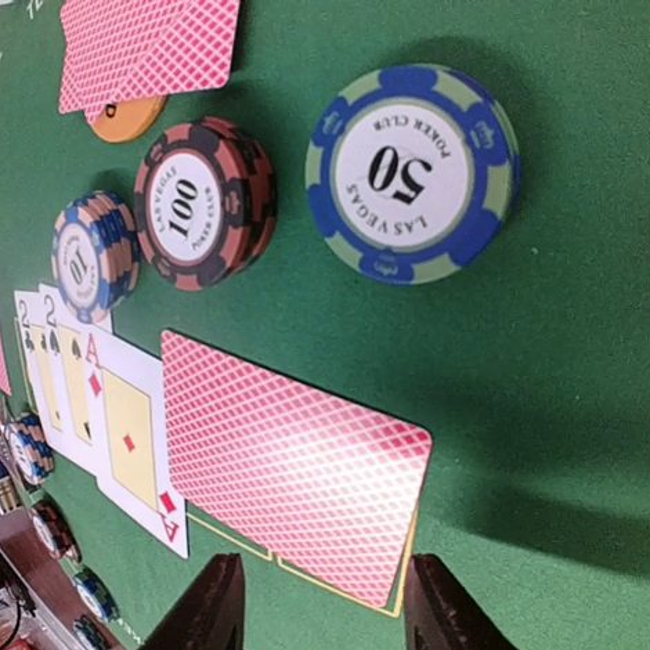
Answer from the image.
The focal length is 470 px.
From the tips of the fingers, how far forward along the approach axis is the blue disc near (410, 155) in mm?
~19 millimetres.
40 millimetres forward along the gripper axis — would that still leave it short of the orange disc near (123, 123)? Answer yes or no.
Yes.
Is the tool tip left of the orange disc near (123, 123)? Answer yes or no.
No.
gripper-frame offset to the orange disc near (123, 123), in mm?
Left 61 millimetres, up 94 millimetres, forward 78 millimetres.
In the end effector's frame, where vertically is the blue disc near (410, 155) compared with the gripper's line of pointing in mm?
Up 84 millimetres.
